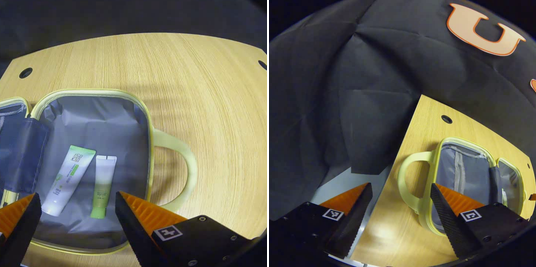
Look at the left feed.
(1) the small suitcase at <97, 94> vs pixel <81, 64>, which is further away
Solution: pixel <81, 64>
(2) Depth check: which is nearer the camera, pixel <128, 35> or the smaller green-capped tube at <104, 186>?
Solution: the smaller green-capped tube at <104, 186>
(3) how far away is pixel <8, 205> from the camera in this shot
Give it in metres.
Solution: ~0.088 metres
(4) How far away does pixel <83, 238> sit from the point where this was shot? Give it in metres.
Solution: ~0.202 metres
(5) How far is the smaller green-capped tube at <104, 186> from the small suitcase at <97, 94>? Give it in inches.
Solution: ~6.9 inches
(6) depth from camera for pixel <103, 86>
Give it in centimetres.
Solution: ~35.5 centimetres
